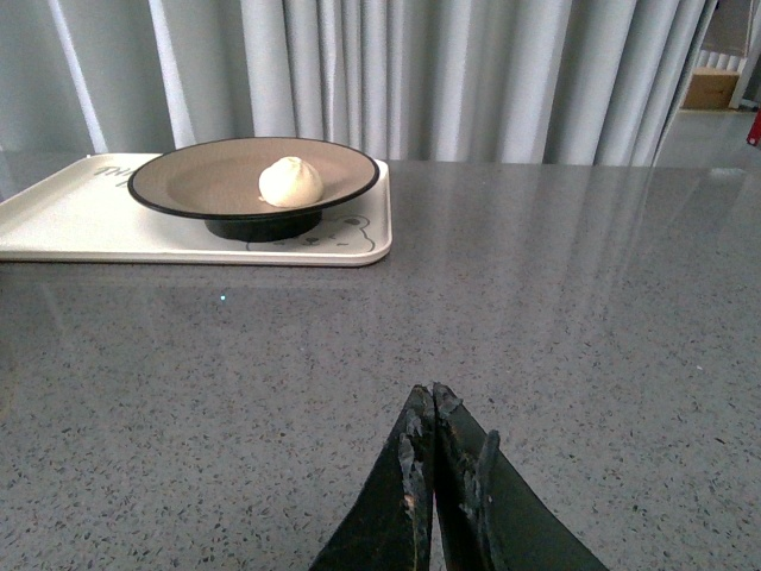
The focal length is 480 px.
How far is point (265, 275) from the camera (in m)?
0.383
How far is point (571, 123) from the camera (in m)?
0.659
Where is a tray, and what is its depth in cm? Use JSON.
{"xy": [80, 214], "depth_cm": 48.2}
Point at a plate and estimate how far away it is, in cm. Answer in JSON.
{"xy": [207, 181], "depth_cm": 48.0}
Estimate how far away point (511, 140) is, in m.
0.673
